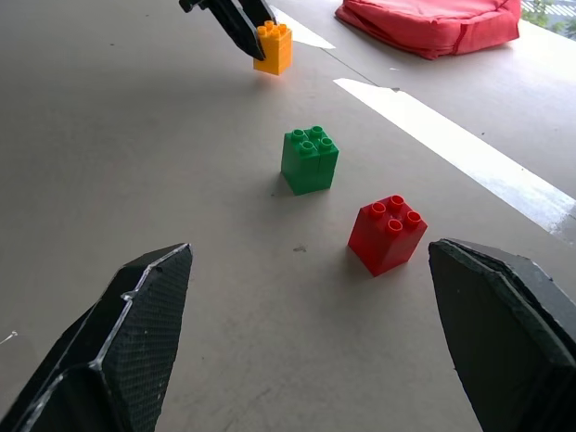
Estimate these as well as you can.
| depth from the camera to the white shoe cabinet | not in this picture |
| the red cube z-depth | 21.3 centimeters |
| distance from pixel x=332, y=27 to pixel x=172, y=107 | 29.5 centimeters |
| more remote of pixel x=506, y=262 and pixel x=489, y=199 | pixel x=489, y=199 |
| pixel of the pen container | not visible |
